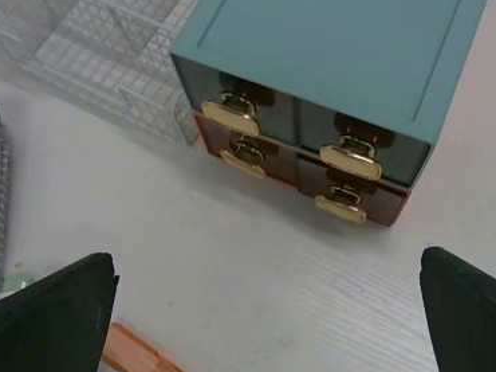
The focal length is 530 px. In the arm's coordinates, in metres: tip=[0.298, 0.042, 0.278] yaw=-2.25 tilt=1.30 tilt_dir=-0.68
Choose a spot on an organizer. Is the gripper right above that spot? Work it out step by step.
Organizer: pixel (319, 51)
Going straight down, the gripper lands at: (287, 368)
Gap right in the picture: about 0.024 m
Gap up in the picture: about 0.160 m
Picture right, in the arm's axes = (cos(yaw), sin(yaw)) = (cos(-2.25), sin(-2.25)) = (-0.628, -0.778)
Picture up, in the arm's axes = (-sin(yaw), cos(yaw)) = (0.778, -0.628)
Move = gap right * picture right + gap up * picture up = 0.024 * (-0.628, -0.778) + 0.160 * (0.778, -0.628) = (0.109, -0.119) m
New position = tip + move = (0.298, 0.042) + (0.109, -0.119) = (0.407, -0.077) m
Length of the move = sqrt(0.109^2 + (-0.119)^2) = 0.161 m
Lined up (within 0.02 m)? 0.161 >= 0.02, so no
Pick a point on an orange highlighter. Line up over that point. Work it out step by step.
Orange highlighter: pixel (129, 356)
Going straight down, the gripper lands at: (287, 368)
Gap right in the picture: about -0.114 m
Gap up in the picture: about 0.009 m
Picture right, in the arm's axes = (cos(yaw), sin(yaw)) = (cos(-2.25), sin(-2.25)) = (-0.628, -0.778)
Picture up, in the arm's axes = (-sin(yaw), cos(yaw)) = (0.778, -0.628)
Move = gap right * picture right + gap up * picture up = -0.114 * (-0.628, -0.778) + 0.009 * (0.778, -0.628) = (0.079, 0.083) m
New position = tip + move = (0.298, 0.042) + (0.079, 0.083) = (0.377, 0.125) m
Length of the move = sqrt(0.079^2 + 0.083^2) = 0.115 m
Lined up to begin with (within 0.02 m)? 0.115 >= 0.02, so no
